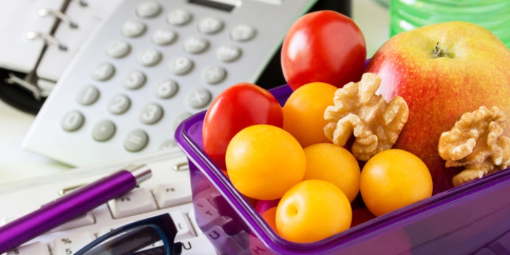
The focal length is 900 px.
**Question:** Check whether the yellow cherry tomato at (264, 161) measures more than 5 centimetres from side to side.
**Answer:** no

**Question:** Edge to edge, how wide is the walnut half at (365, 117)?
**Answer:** Roughly 2.9 centimetres.

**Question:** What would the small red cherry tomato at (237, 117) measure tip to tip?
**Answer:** Approximately 2.9 centimetres.

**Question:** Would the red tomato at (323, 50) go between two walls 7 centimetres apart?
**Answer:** yes

